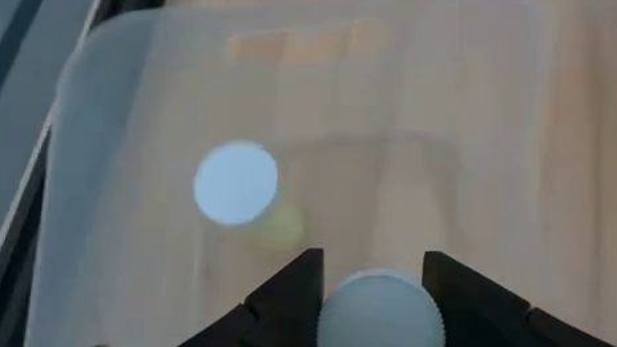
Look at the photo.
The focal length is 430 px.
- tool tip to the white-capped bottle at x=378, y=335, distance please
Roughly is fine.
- about 0.03 m
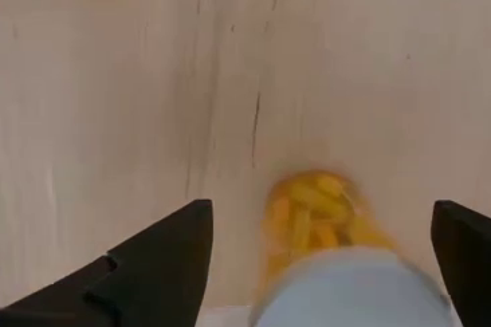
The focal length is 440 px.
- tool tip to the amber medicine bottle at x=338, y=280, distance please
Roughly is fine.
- about 0.03 m
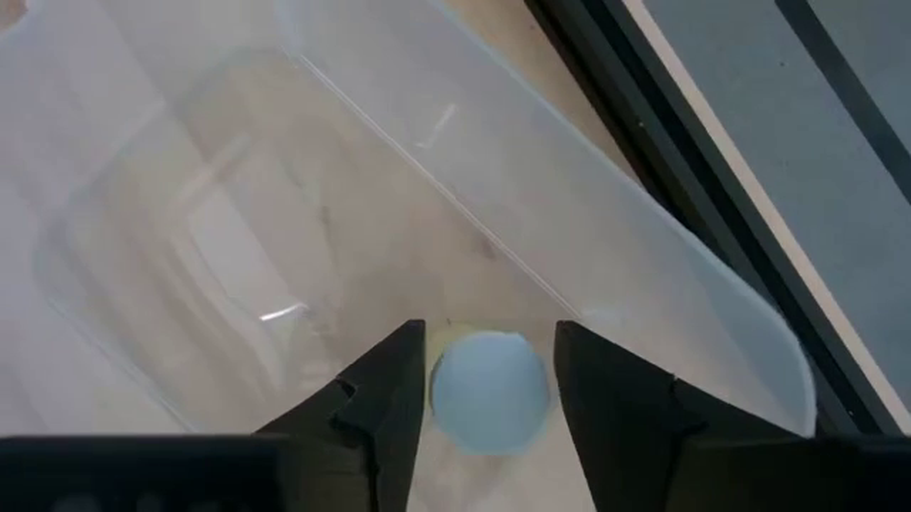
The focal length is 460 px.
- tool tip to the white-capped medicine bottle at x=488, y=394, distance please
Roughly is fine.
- about 0.02 m
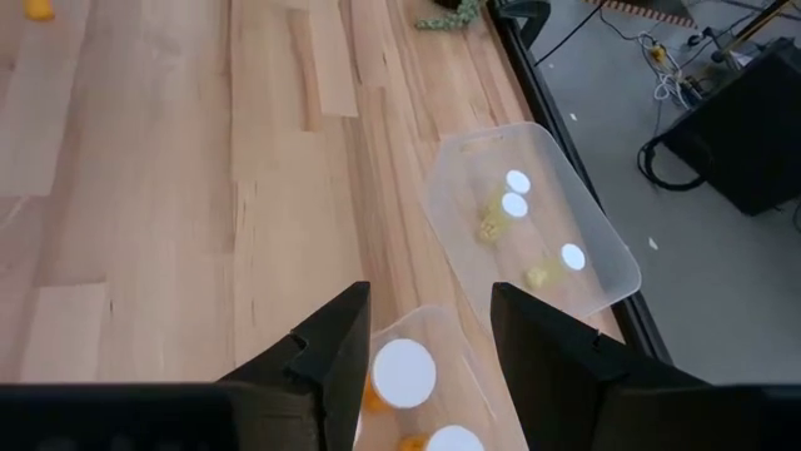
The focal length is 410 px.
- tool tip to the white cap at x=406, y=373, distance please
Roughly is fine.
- about 0.19 m
